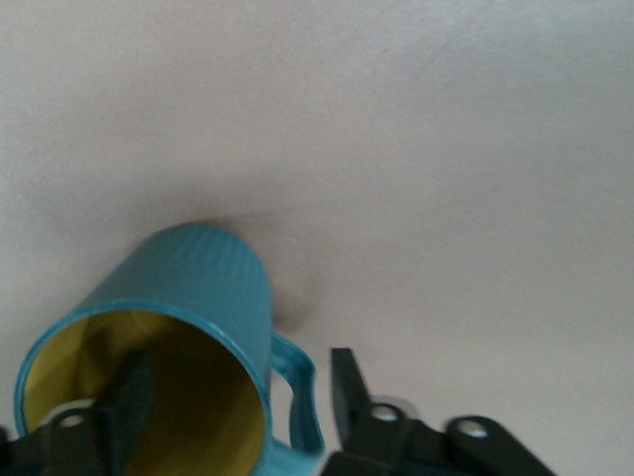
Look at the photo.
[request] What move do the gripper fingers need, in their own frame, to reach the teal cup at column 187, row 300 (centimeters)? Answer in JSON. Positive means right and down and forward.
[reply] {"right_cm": -1.5, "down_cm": -3.1, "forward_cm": -1.7}
